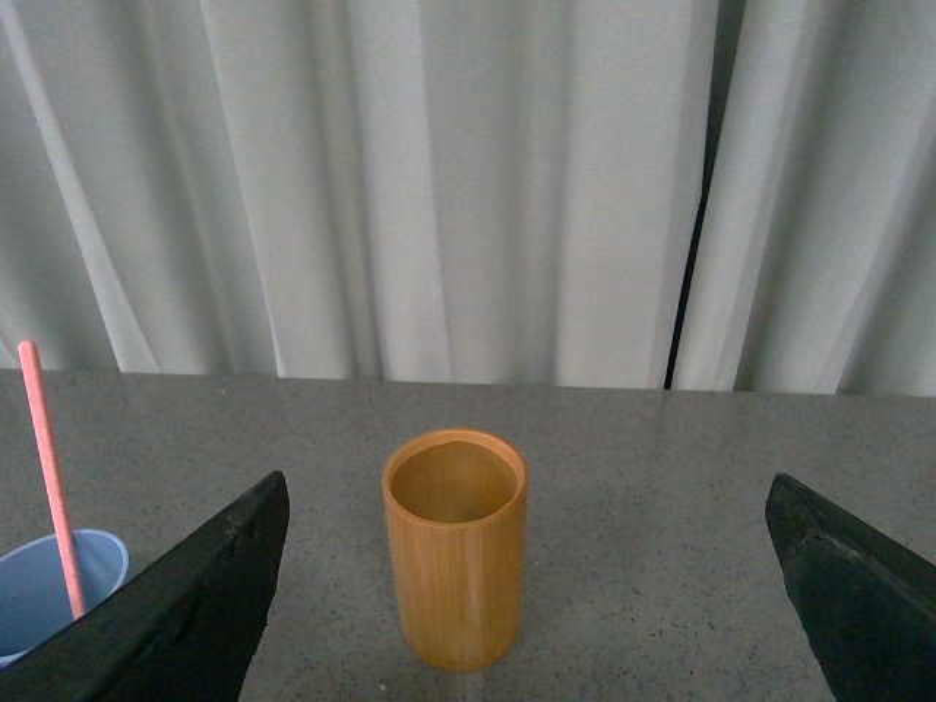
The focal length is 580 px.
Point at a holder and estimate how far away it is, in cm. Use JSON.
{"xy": [455, 549], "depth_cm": 29.8}
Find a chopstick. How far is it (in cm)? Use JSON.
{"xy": [51, 474], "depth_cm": 31.4}
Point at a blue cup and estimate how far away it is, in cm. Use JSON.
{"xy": [59, 587], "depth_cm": 32.8}
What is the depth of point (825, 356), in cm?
60.2
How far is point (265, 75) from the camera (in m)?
0.49
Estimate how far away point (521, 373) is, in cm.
66.7
